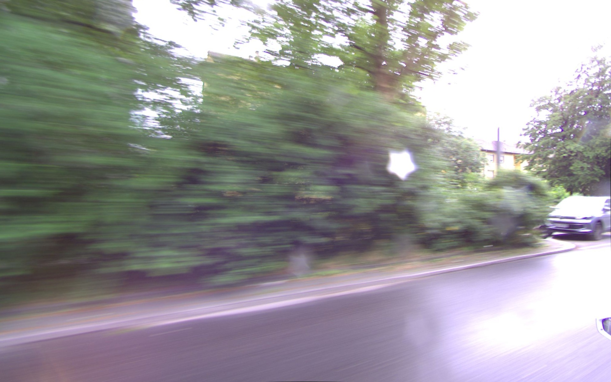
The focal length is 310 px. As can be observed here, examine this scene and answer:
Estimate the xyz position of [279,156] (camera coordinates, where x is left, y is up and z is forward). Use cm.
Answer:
(40, 50, 440)

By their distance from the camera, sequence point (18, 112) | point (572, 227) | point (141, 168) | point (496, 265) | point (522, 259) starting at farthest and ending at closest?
point (572, 227)
point (522, 259)
point (496, 265)
point (141, 168)
point (18, 112)

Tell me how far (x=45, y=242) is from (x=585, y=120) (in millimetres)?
42935

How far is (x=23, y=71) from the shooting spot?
3.23m

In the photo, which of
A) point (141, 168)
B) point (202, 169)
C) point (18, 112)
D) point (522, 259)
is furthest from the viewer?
point (522, 259)

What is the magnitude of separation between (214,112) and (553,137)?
37.6 m

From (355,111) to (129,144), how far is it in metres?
3.51

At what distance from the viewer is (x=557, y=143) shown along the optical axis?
30.0m

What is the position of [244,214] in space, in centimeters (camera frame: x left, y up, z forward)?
(81, -27, 405)

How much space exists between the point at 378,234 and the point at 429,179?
1.53m

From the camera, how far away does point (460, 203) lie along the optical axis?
7755mm

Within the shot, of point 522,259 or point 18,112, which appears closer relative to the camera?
point 18,112

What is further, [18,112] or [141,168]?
[141,168]

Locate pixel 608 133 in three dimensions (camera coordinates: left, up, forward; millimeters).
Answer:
(-26136, 4956, 27255)

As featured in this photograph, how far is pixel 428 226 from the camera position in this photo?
727 cm

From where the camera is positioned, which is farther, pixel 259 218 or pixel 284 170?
pixel 284 170

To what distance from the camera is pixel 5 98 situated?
3.38 metres

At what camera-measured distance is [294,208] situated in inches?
187

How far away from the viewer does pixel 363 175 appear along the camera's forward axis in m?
5.42

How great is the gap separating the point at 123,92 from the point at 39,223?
5.71ft

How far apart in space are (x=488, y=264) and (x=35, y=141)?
315 inches

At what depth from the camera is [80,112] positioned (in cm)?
323

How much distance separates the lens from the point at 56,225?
328 cm
